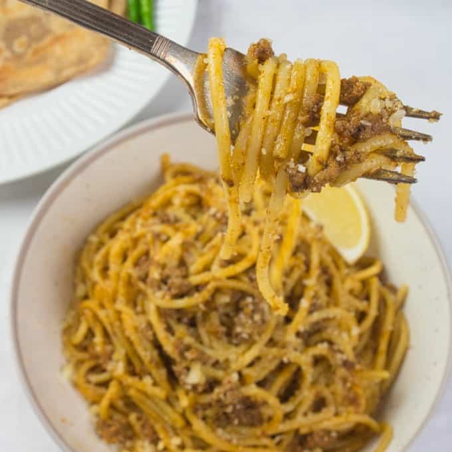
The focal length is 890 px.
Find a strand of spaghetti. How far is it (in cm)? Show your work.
Pixel: (223, 141)
Opposite edges: (213, 38), (231, 253)
Apparent size = sqrt((231 - 213)**2 + (253 - 38)**2) = 216 px
Physical size ~ 5.9 cm
Distance = focal length * physical size / apparent size = 890 * 5.9 / 216 = 24.3 cm
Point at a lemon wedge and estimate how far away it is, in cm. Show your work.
Pixel: (341, 219)
Opposite edges: (322, 190), (363, 253)
Apparent size = sqrt((363 - 322)**2 + (253 - 190)**2) = 75 px
Physical size ~ 2.9 cm
Distance = focal length * physical size / apparent size = 890 * 2.9 / 75 = 34.4 cm
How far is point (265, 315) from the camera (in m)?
0.32
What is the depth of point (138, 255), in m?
0.34
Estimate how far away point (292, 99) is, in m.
0.24
